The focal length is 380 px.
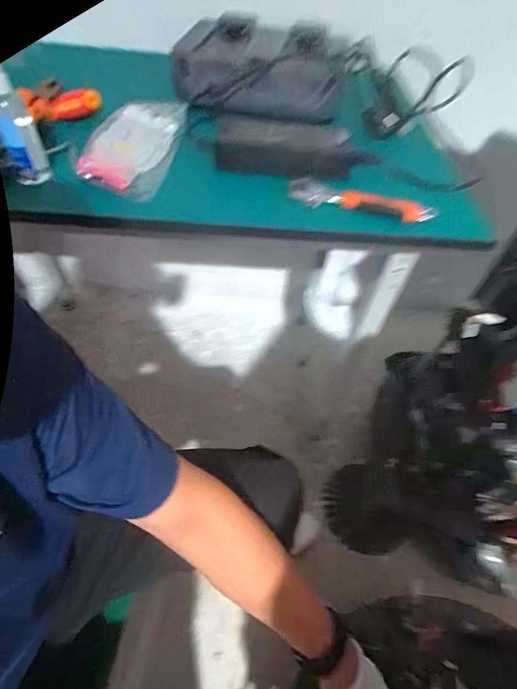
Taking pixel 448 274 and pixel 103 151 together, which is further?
pixel 448 274

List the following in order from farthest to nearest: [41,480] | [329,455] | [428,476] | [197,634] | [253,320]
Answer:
[253,320]
[329,455]
[428,476]
[197,634]
[41,480]

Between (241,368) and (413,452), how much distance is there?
1.818 ft

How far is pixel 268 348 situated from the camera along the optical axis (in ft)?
4.11

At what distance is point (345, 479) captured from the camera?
0.99 m

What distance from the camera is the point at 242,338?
4.316 feet

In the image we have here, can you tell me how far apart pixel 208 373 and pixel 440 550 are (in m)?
0.76

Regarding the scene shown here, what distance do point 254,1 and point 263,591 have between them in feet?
2.68

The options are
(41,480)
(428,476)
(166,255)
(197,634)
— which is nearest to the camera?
(41,480)

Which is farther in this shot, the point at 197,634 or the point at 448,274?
the point at 448,274

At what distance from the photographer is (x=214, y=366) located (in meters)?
1.20

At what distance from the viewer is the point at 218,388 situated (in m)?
1.16

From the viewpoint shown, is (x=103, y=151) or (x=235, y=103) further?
(x=235, y=103)

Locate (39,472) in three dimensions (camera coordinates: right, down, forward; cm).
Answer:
(-16.8, 9.8, 28.8)

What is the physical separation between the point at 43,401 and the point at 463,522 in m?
0.92

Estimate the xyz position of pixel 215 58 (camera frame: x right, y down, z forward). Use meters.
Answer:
(-0.066, -0.441, 0.578)

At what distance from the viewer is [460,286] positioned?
49.89 inches

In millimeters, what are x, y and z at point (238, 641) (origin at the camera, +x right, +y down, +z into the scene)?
(-41, 616, 777)

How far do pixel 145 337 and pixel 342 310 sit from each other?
2.338ft

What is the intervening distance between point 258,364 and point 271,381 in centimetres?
7.6

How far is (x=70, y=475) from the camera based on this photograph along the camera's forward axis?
0.30 meters

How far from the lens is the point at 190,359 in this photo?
47.68 inches

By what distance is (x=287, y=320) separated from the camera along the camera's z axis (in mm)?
1313
